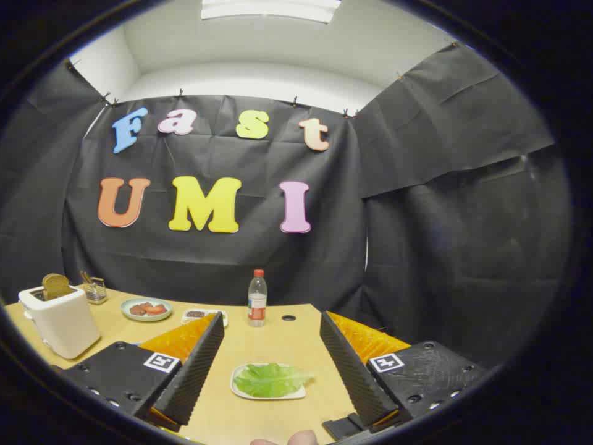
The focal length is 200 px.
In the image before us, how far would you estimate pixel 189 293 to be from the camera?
818 millimetres

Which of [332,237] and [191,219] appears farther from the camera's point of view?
[332,237]

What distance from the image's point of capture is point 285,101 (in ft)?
3.635

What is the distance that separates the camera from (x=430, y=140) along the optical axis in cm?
64.3

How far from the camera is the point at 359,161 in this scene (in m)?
1.133

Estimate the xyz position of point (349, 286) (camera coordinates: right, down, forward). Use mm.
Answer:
(298, 401, 1023)

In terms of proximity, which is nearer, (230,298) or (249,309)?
(249,309)

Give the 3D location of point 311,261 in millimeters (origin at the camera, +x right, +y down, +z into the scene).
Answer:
(83, 239, 1045)

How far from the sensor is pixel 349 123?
118.3 centimetres

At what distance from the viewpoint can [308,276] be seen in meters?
1.032

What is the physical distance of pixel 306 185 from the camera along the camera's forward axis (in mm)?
1069

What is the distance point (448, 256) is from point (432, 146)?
51.4 cm

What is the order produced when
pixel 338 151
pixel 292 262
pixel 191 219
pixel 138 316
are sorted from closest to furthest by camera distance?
1. pixel 138 316
2. pixel 191 219
3. pixel 292 262
4. pixel 338 151

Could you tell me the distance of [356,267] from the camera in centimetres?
103.6

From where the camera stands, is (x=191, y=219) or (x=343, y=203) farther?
(x=343, y=203)

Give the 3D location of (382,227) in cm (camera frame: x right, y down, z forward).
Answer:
(44.1, 2.9, 95.9)

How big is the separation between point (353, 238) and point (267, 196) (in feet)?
1.727

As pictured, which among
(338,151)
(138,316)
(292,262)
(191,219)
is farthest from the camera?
(338,151)

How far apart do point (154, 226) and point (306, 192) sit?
0.824m

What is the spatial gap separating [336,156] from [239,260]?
0.866m

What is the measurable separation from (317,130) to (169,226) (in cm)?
106.7

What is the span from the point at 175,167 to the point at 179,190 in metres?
0.153

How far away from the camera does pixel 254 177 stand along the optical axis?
3.318 ft
